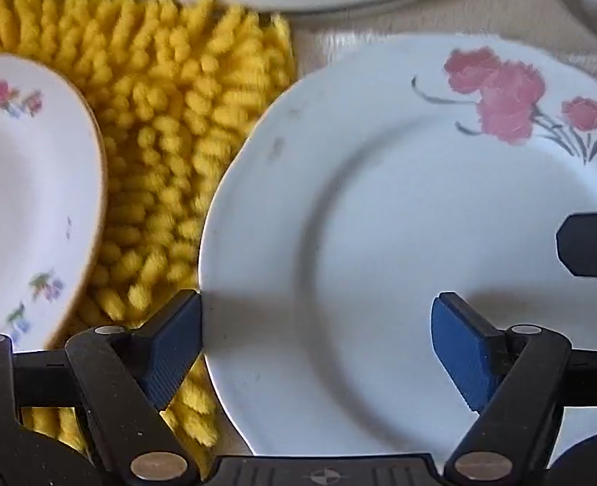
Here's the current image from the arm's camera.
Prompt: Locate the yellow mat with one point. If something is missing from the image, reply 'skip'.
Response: column 179, row 90

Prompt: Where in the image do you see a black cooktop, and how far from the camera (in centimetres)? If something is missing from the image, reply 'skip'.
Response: skip

